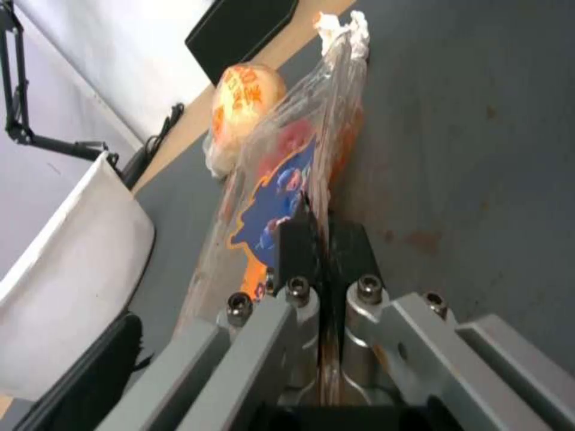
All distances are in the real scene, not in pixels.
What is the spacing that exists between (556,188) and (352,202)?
89 millimetres

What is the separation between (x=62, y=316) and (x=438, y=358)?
0.324 meters

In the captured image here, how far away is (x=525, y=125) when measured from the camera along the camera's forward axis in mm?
124

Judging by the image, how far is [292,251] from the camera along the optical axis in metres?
0.108

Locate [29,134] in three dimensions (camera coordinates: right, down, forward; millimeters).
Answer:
(-650, -154, 722)

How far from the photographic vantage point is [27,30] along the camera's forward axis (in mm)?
760

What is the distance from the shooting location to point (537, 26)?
14.5 centimetres

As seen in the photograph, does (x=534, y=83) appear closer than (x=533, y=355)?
No

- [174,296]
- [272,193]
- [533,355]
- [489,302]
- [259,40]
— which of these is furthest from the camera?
[259,40]

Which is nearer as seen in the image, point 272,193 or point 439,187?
point 439,187

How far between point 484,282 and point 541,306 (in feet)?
0.054

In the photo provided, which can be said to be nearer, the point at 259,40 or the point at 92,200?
the point at 92,200

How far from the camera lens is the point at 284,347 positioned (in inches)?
3.13

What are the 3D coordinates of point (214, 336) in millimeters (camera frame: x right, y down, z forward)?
(-20, 24, 76)

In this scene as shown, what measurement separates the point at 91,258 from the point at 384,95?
0.288 metres

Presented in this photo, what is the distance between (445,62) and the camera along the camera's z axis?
0.580 feet

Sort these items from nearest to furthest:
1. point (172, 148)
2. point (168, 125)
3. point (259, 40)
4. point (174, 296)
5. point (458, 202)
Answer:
point (458, 202), point (174, 296), point (259, 40), point (172, 148), point (168, 125)

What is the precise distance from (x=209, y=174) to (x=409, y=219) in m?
0.283

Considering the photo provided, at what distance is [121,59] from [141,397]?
2.956 ft

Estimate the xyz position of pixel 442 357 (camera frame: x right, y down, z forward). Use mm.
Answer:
(34, 24, 64)

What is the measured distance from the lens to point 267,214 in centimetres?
17.3

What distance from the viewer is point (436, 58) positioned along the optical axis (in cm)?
18.5

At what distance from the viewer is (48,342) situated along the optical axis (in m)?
0.271
